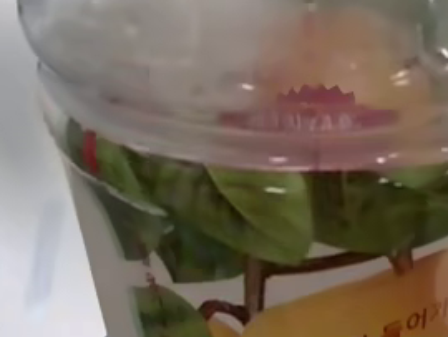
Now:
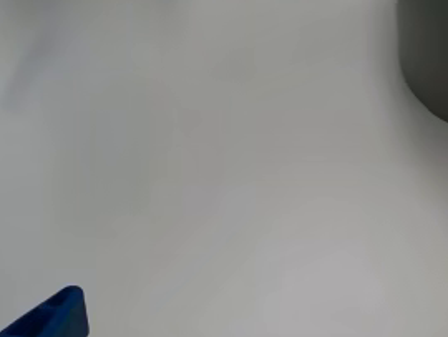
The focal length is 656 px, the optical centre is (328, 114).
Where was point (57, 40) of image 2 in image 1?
[63, 215]
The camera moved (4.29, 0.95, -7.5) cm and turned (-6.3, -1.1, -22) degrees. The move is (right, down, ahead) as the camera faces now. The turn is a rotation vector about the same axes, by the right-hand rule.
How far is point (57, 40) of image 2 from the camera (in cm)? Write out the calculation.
Match in image 1: (63, 215)
Lens distortion: small
With the camera's turn undone = (63, 215) rotated by (6.3, 1.1, 22) degrees = (73, 41)
Shift in x = 73 - 57 = 16 px
Pixels from centre = 73 - 328 = -255 px
Depth = (focal length * move right - pixels from centre * move ahead) / shift = (656 * 4.29 - (-255) * (-7.5)) / 16 = (2814.24 - 1912.5) / 16 = 901.74 / 16 = 56.4 cm
